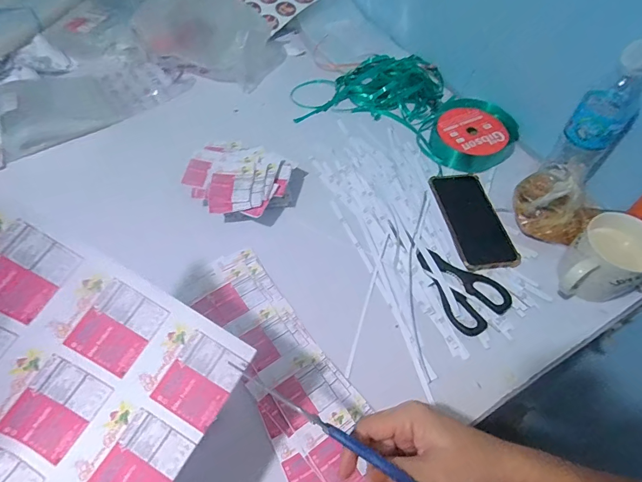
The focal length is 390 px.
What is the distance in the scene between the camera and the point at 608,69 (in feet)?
1.594

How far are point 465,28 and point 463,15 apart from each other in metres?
0.022

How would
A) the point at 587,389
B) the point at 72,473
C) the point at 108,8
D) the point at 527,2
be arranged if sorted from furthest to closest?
the point at 108,8
the point at 587,389
the point at 527,2
the point at 72,473

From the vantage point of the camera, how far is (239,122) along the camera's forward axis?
69.3cm

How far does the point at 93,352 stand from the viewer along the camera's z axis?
0.291 meters

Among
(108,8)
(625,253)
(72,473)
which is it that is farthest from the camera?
(108,8)

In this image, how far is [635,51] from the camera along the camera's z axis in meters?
0.436

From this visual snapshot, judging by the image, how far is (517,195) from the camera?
0.567m

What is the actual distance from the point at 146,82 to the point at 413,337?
0.681m

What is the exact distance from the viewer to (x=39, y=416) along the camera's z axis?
276mm

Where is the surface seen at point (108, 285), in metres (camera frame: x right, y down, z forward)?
(-0.163, 0.034, 0.299)

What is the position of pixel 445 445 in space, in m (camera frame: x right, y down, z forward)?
(0.096, 0.159, 0.302)

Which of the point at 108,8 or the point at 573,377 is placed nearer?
the point at 573,377

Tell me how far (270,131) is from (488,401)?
1.701ft

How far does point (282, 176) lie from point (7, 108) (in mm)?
486

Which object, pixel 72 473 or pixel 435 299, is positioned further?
pixel 435 299

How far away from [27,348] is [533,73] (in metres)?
0.728

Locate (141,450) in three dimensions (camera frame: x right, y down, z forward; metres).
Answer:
(-0.127, 0.149, 0.276)

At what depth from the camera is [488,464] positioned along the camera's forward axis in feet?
0.989

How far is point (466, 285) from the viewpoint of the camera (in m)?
0.507

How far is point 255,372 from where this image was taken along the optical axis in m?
0.441

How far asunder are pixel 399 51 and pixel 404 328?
2.103 ft

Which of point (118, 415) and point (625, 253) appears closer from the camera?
point (118, 415)
